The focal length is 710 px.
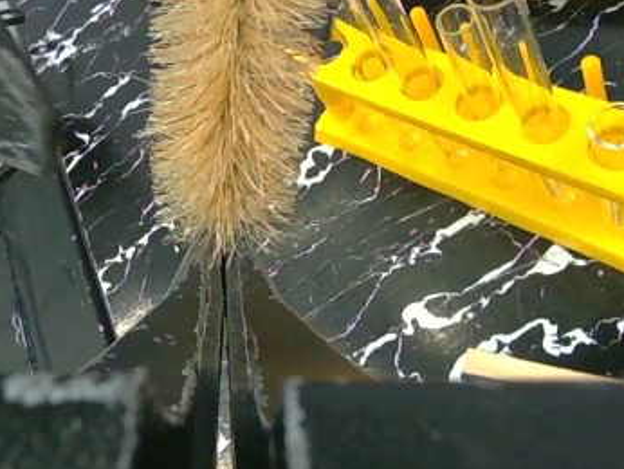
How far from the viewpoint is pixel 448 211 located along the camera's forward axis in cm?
42.2

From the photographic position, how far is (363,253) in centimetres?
43.3

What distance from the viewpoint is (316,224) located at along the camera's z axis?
0.454 meters

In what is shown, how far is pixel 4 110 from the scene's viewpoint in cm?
11.3

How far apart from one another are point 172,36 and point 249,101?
0.015m

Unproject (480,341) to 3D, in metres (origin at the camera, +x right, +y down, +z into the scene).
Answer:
(0.087, 0.055, 0.386)

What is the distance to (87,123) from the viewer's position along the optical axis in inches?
22.94

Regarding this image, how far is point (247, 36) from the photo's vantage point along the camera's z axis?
9.2 cm

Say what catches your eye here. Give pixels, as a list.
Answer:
- yellow plastic test-tube rack (532, 179)

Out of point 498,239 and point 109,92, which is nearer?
point 498,239

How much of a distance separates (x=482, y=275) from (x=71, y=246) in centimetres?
30.5

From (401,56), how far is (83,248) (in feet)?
0.962

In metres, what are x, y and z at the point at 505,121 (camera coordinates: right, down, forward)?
(0.087, -0.052, 0.329)

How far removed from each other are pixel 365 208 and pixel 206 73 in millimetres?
354

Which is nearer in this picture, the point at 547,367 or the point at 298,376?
the point at 298,376

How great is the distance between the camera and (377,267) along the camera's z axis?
42.5 centimetres

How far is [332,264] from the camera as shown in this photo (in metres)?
0.437

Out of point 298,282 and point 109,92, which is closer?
point 298,282
